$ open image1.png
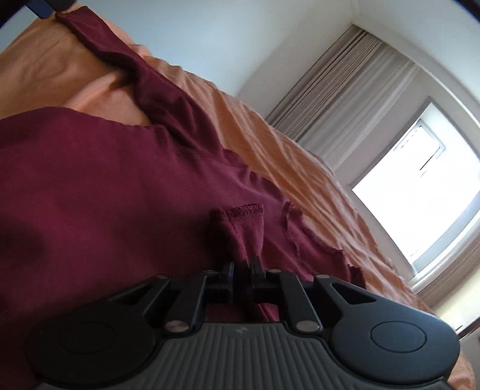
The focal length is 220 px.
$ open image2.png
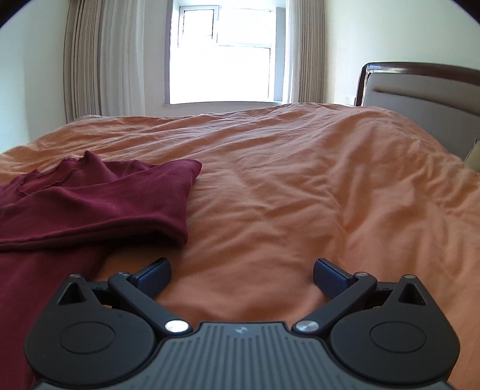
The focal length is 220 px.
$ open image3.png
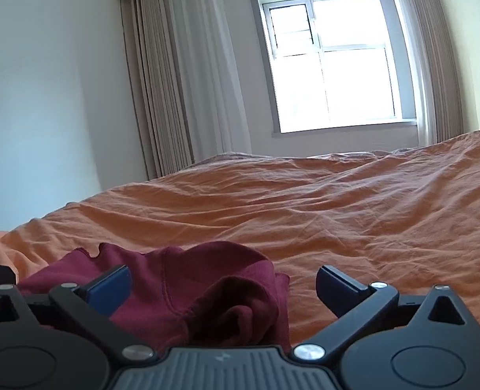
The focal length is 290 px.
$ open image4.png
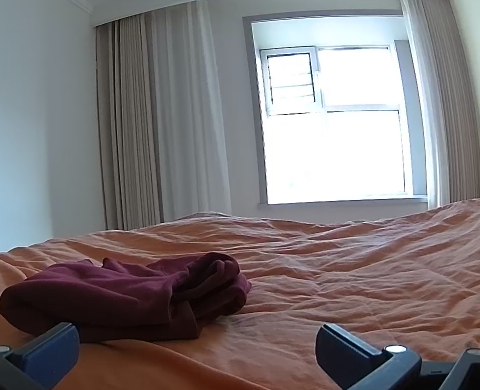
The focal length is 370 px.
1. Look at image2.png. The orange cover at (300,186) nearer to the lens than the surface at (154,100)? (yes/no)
yes
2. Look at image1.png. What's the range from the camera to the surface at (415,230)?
I'd say 7.6 ft.
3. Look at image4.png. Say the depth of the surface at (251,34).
The depth is 10.1 ft.
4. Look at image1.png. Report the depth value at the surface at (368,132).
I'd say 7.2 ft.
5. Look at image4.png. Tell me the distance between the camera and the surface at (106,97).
10.4 ft.
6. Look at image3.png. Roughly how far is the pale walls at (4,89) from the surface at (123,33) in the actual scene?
Roughly 5.6 ft.
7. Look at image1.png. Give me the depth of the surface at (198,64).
I'd estimate 5.1 ft.
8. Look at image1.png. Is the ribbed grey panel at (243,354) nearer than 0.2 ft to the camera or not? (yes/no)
yes
